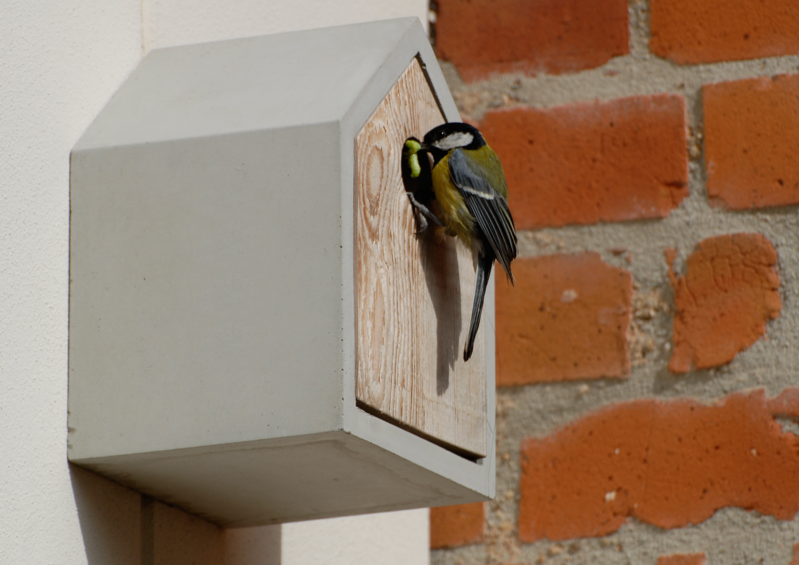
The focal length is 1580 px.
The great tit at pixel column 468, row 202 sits 90.6 centimetres from the camera.
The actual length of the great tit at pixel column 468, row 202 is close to 13.6 centimetres.
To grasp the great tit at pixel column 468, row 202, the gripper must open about 5.1 centimetres.
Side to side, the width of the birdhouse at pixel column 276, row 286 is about 20.0 centimetres.
